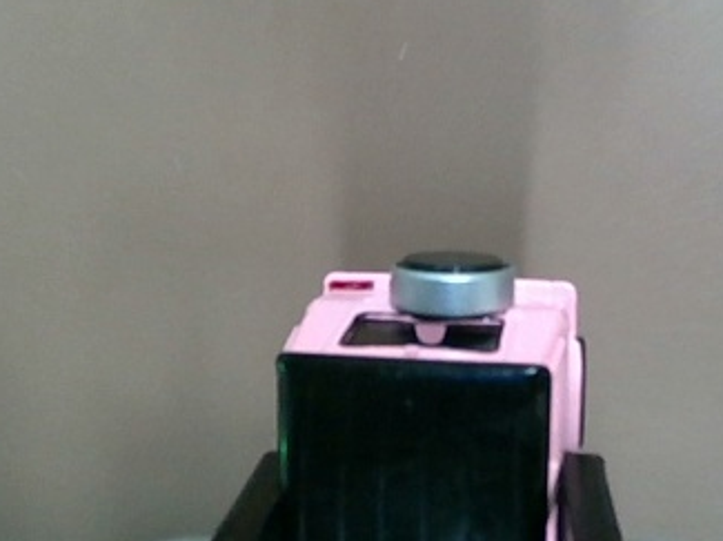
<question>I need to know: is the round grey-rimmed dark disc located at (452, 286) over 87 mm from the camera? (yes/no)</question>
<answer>yes</answer>
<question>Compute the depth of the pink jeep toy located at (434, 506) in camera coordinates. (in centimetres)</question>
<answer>14.5</answer>
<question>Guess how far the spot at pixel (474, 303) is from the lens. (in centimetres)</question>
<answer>15.2</answer>
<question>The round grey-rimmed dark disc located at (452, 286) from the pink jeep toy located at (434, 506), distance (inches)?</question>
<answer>1.4</answer>
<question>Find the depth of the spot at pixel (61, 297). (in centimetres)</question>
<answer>29.1</answer>
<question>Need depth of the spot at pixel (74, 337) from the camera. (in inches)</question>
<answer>11.5</answer>
